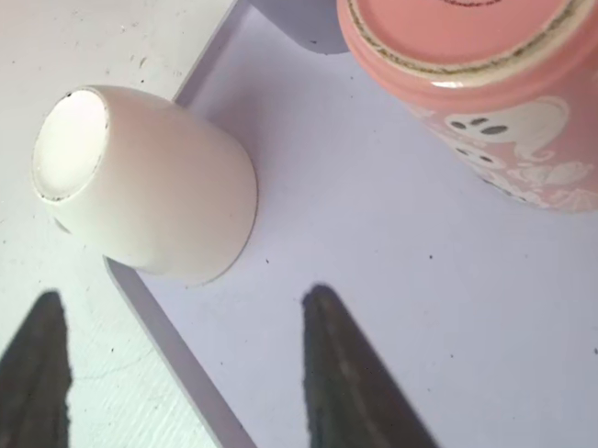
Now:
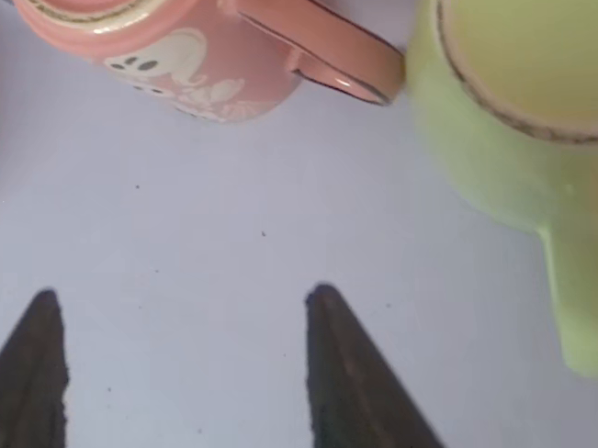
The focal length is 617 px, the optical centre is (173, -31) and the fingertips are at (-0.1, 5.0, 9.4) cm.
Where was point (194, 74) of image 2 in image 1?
[541, 149]
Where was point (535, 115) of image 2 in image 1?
out of view
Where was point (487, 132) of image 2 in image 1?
out of view
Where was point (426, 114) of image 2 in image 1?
out of view
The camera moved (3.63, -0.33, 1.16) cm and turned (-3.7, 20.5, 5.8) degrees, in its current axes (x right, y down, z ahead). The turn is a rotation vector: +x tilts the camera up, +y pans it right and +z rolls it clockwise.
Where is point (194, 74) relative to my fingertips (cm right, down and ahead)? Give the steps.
Match in image 1: (541, 149)
Lens distortion: small
With the camera's turn undone = (541, 149) rotated by (3.7, -20.5, -5.8) degrees = (294, 64)
Parallax in x = 294 - 194 = 100 px
Pixels from centre = 294 - 173 = 121 px
Depth = (focal length * move right - pixels from centre * move ahead) / parallax = (617 * 3.63 - 121 * 1.16) / 100 = (2239.71 - 140.36) / 100 = 2099.35 / 100 = 21.0 cm
Right of the camera ~ 0.7 cm
Down from the camera ~ 3.4 cm
Offset = (right, down, depth) - fingertips = (0.7, 3.4, 21.0) - (-0.1, 5.0, 9.4) = (0.8, -1.6, 11.6) cm
Would the fingertips close on that exact spot? no
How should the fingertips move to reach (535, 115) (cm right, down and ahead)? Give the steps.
Match in image 1: out of view, so can't triangulate
Estimated depth ~ 13.9 cm
Right of the camera ~ 8.2 cm
Down from the camera ~ 3.1 cm
Offset = (right, down, depth) - fingertips = (8.2, 3.1, 13.9) - (-0.1, 5.0, 9.4) = (8.3, -1.9, 4.5) cm
Would the fingertips close on that exact spot? no
